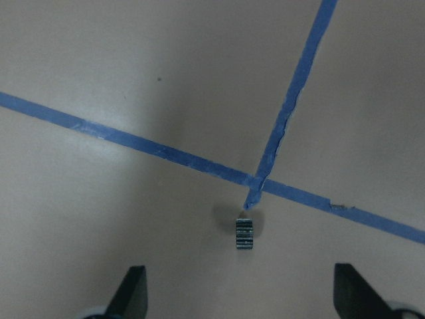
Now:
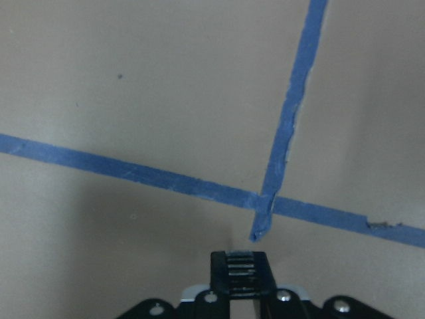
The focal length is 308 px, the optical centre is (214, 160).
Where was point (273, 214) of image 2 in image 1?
[262, 192]
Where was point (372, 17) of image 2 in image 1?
[353, 54]
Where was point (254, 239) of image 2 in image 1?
[247, 208]
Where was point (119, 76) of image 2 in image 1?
[159, 79]
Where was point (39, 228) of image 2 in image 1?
[89, 185]
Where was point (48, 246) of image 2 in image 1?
[95, 199]
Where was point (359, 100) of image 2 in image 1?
[335, 114]
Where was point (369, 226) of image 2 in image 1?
[331, 206]
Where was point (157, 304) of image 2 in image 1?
on the gripper
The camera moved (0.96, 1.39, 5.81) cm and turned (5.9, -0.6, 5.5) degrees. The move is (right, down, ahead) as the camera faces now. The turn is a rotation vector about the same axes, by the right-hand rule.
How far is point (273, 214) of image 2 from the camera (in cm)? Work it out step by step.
Match in image 1: (262, 192)
Lens distortion: small
With the camera's turn undone = (262, 192) rotated by (-5.9, 0.6, -5.5) degrees = (271, 220)
Disparity in y = 220 - 214 = 6 px, too small to triangulate
Estimated depth ≈ 16.9 cm
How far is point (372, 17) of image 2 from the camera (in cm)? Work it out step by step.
Match in image 1: (353, 54)
Lens distortion: small
With the camera's turn undone = (353, 54) rotated by (-5.9, 0.6, -5.5) degrees = (343, 75)
Disparity in y = 75 - 17 = 58 px
Pixels from centre = 75 - 160 = -85 px
Depth = (focal length · move down - pixels from centre · move ahead) / disparity = (308 · 1.39 - (-85) · 5.81) / 58 = (428.12 - (-493.85)) / 58 = 921.97 / 58 = 15.9 cm
